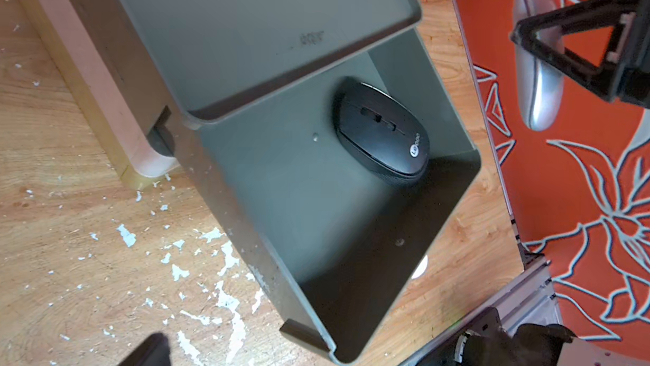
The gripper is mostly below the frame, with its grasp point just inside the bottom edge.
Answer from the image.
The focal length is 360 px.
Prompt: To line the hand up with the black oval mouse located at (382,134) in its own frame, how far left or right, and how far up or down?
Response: 45 millimeters to the right, then 29 millimeters down

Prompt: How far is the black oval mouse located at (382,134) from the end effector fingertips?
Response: about 203 millimeters

